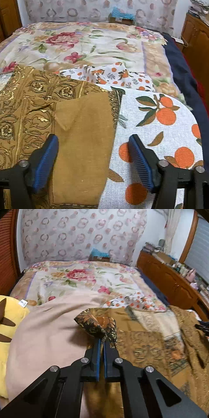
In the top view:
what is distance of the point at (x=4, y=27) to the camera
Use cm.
91.2

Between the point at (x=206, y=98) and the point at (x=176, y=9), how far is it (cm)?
108.7

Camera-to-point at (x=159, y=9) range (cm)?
124.0

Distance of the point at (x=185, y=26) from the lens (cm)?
128.2

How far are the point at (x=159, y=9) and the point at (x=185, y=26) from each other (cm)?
39.1

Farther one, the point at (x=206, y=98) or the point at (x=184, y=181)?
point at (x=206, y=98)

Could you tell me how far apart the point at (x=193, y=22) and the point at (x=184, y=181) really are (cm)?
172.4

